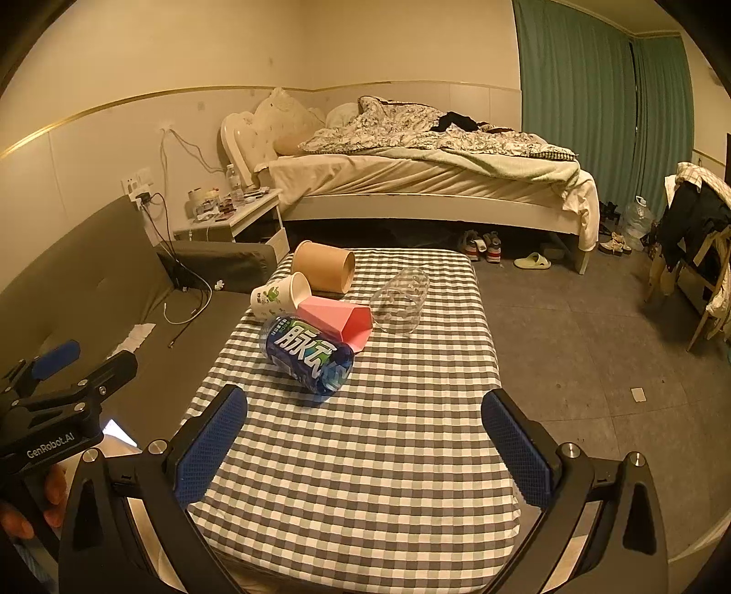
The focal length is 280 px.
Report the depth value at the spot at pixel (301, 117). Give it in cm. roughly 190.4 cm
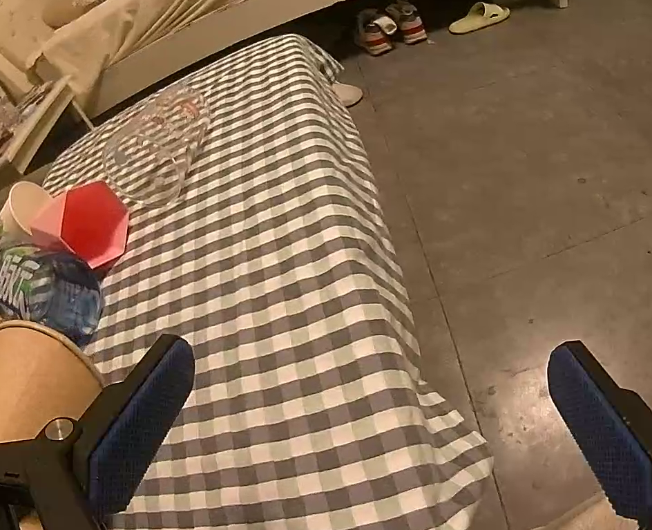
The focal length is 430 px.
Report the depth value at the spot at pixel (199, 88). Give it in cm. roughly 44.9 cm
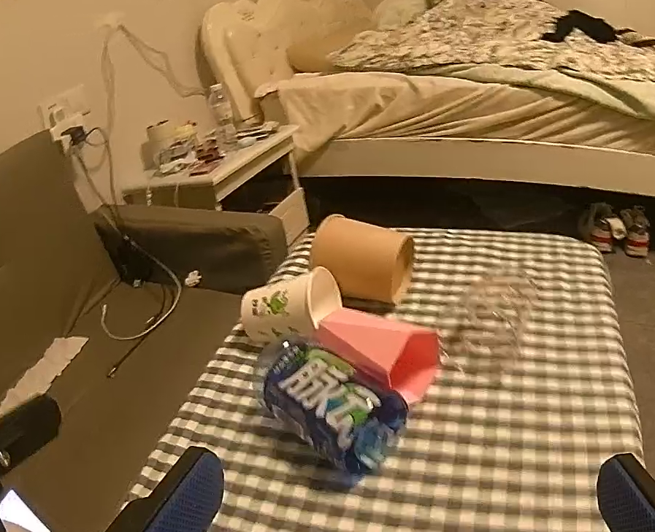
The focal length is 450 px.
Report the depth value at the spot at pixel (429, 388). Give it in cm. roughly 35.7 cm
